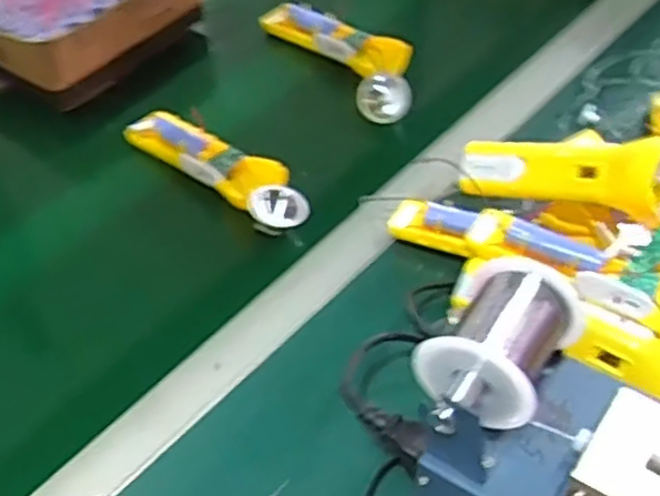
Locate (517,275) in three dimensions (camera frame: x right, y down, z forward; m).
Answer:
(0.101, 0.017, 0.419)

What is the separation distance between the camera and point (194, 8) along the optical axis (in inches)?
31.43

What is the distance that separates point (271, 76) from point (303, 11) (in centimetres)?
7.0

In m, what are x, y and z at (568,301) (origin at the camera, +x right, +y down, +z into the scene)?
(0.125, 0.030, 0.405)

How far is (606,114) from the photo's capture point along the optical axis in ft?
2.30

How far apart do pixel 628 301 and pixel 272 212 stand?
0.28 metres

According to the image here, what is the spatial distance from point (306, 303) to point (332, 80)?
0.994 ft

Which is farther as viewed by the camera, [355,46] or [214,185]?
[355,46]

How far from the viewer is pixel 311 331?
0.55 m

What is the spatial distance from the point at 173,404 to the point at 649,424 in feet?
0.98

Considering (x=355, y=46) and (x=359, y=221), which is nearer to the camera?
(x=359, y=221)

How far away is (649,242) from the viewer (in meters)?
0.54

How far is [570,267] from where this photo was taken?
50.5 centimetres

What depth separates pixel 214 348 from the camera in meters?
0.55

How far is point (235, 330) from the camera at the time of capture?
0.56 meters

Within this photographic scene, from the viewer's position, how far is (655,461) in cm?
38.2

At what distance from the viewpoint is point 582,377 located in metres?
0.43

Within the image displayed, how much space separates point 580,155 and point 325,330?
21.8 centimetres

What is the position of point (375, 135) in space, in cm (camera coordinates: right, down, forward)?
(4.3, -11.0, 78.4)

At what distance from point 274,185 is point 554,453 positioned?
31.9 centimetres
